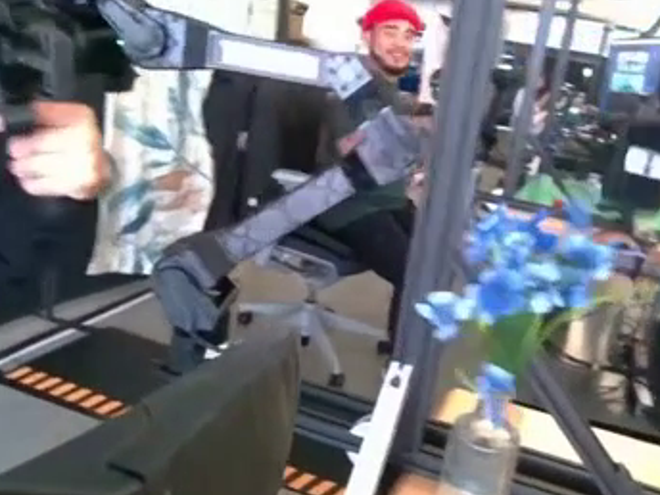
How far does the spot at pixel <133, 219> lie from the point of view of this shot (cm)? I'd estimate 278.7 cm.
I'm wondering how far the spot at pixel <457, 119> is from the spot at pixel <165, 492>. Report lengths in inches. roughly 18.2 in
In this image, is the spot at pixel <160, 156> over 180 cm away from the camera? yes
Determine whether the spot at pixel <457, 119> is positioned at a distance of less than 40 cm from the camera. no
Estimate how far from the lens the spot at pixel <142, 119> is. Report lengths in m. The depth is 2.644 m.
